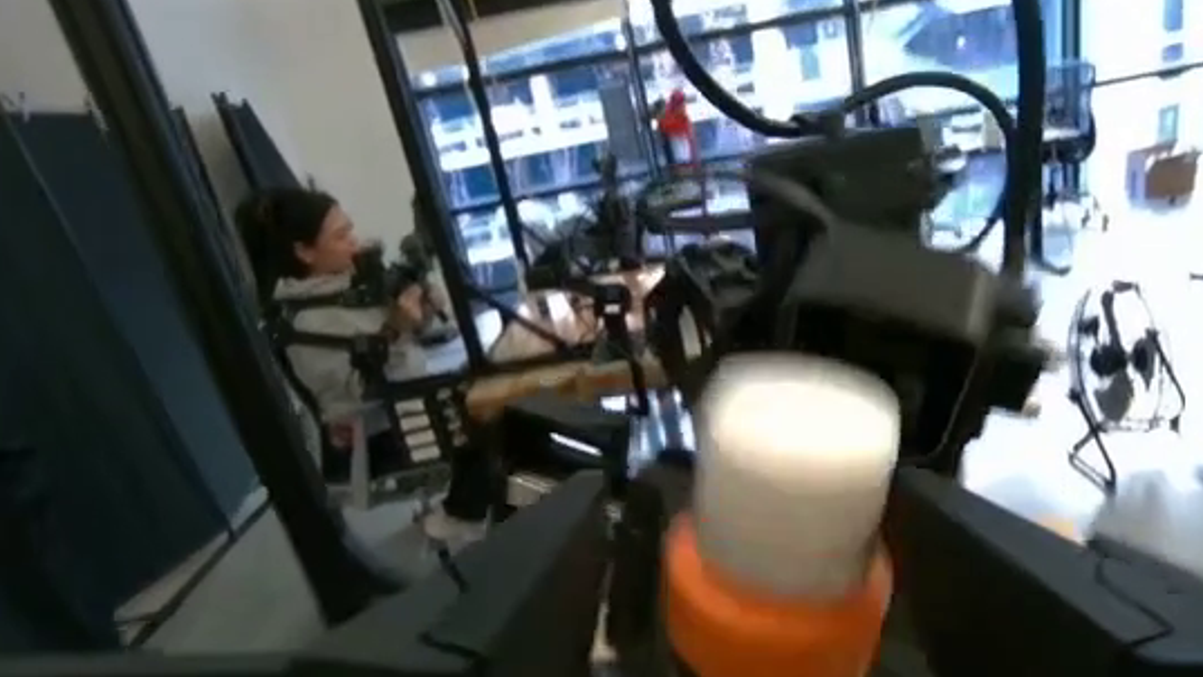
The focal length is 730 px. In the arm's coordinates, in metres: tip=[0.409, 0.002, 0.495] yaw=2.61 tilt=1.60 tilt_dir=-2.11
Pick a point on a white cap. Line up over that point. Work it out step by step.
White cap: pixel (782, 469)
Going straight down, the gripper lands at: (768, 503)
Gap right in the image: about 0.003 m
Gap up in the image: about -0.015 m (as if seen from straight overhead; perspective puts the point's pixel above the landing spot)
Image right, in the arm's axes = (cos(yaw), sin(yaw)) = (cos(2.61), sin(2.61)) = (-0.862, 0.507)
Image up, in the arm's axes = (-sin(yaw), cos(yaw)) = (-0.507, -0.862)
Move = gap right * image right + gap up * image up = 0.003 * (-0.862, 0.507) + (-0.015) * (-0.507, -0.862) = (0.005, 0.014) m
New position = tip + move = (0.409, 0.002) + (0.005, 0.014) = (0.414, 0.016) m
Distance to move = sqrt(0.005^2 + 0.014^2) = 0.015 m
Lined up to begin with (within 0.02 m)? 0.015 < 0.02, so yes
